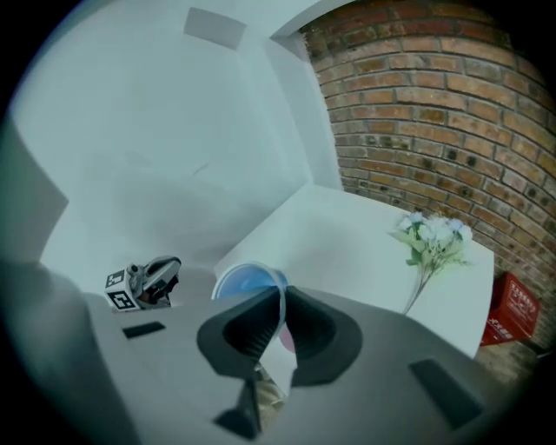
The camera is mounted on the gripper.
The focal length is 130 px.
Input: Tell me the distance from the camera to the spot at pixel (179,206). (Unit: cm)
Output: 43.0
Input: am i right that the spot at pixel (299,315) is further from camera than the spot at pixel (321,151)
Output: no
Input: Depth of the spot at pixel (381,289) from the viewer? (Unit: cm)
Output: 24.5
Input: please estimate depth for the spot at pixel (244,195)
(Unit: cm)
Output: 58.7
